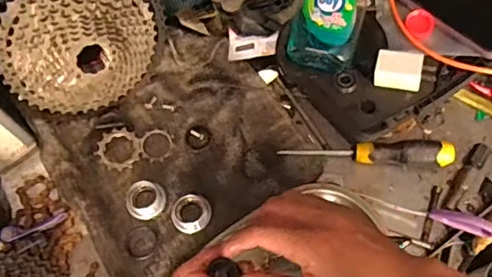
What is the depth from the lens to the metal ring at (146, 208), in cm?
57.5
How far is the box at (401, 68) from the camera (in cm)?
56.4
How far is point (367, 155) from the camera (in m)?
0.590
